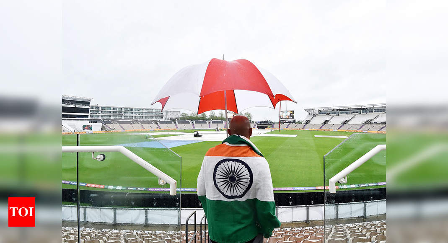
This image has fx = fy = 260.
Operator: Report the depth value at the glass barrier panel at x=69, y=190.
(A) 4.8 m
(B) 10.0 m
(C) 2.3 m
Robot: (C) 2.3 m
